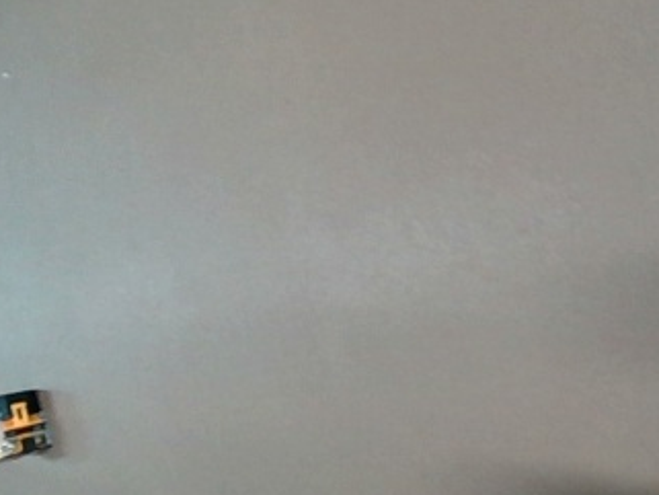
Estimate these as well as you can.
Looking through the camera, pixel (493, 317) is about 25.2 cm away.
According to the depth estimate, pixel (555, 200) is 23.2 cm from the camera.
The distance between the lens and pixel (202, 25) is 37.4 cm.
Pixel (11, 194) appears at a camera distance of 56.2 cm.
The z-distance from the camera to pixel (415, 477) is 28.3 cm.
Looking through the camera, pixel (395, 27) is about 28.1 cm away.
